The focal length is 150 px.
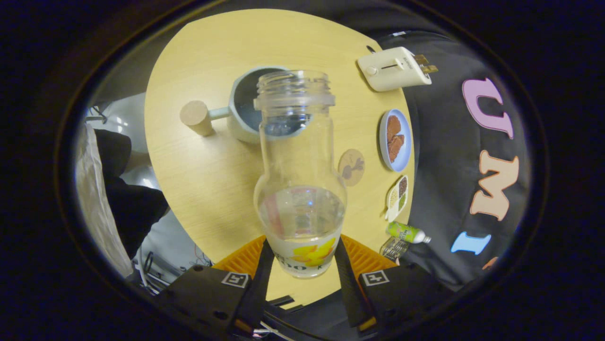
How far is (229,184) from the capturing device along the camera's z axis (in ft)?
0.697

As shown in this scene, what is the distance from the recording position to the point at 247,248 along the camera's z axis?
11.2 centimetres

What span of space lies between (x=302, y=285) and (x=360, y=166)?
396 mm

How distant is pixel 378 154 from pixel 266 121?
0.362 meters

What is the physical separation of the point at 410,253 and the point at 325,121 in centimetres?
109.9

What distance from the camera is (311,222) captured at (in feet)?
0.276

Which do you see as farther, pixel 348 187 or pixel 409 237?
pixel 409 237

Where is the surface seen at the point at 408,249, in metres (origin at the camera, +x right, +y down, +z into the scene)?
(0.667, 0.545, 0.723)

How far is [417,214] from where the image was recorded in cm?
68.5

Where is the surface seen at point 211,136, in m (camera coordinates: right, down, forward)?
(-0.136, -0.066, 0.185)

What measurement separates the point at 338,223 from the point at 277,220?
0.124 feet

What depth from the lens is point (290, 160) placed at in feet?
0.253

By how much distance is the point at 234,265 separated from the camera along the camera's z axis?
84mm

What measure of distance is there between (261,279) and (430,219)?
0.899 m

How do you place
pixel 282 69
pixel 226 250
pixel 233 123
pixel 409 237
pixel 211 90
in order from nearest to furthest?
1. pixel 282 69
2. pixel 233 123
3. pixel 211 90
4. pixel 226 250
5. pixel 409 237

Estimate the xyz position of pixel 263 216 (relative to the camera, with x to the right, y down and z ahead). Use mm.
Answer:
(-25, 28, 89)

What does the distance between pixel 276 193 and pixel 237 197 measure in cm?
16.7

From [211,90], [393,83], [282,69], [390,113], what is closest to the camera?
[282,69]

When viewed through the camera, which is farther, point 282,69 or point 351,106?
point 351,106

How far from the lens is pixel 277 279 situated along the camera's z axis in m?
0.284

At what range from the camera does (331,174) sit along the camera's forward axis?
0.293 ft

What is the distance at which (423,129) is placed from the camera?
1.830 feet

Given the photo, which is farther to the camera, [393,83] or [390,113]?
[390,113]
